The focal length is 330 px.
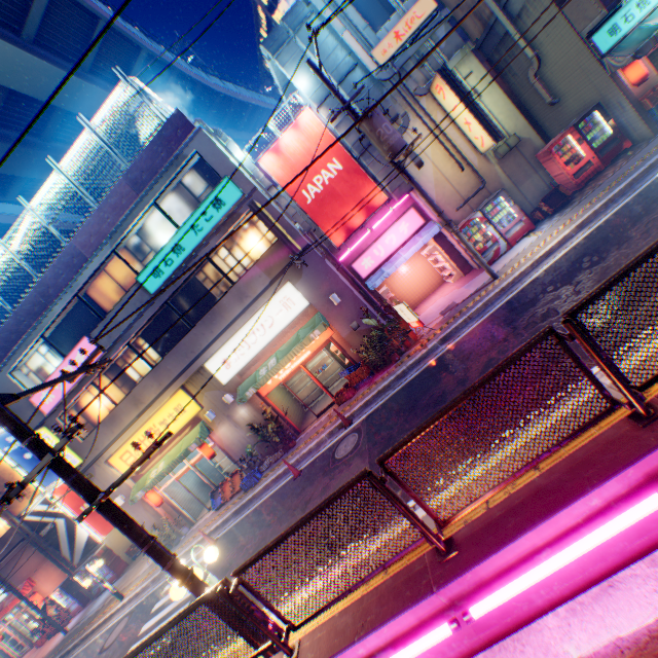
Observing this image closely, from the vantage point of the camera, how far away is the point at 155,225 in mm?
14062

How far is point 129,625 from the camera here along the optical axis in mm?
13062

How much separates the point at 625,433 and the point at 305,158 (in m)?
14.1

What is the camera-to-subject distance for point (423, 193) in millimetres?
11664

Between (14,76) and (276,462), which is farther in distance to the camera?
(14,76)

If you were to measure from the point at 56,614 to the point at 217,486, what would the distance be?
17.1m

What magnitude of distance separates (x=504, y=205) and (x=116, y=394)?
19361 mm

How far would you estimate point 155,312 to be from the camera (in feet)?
46.9

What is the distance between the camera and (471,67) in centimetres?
1305

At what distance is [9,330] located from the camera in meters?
14.9

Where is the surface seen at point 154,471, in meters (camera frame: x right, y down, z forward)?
(-8.31, 6.79, 15.70)

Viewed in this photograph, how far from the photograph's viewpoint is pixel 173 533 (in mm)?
16203

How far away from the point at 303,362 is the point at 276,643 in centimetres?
1079

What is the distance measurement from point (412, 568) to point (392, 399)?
292 inches

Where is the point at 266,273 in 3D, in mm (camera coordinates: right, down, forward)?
(-2555, -2260, 13516)

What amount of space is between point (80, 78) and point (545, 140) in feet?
86.4

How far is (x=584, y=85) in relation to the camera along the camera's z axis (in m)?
12.2

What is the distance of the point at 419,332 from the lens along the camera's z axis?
45.3 ft

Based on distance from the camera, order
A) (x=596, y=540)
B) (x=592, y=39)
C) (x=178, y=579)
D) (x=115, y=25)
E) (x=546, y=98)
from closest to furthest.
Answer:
(x=596, y=540)
(x=178, y=579)
(x=592, y=39)
(x=546, y=98)
(x=115, y=25)

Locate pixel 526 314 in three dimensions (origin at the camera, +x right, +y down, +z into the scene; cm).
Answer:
(541, -41, 900)

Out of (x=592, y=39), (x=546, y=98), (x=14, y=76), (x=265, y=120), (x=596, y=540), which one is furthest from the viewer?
(x=265, y=120)

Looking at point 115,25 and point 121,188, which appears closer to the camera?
point 121,188

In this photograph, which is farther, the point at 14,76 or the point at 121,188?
the point at 14,76
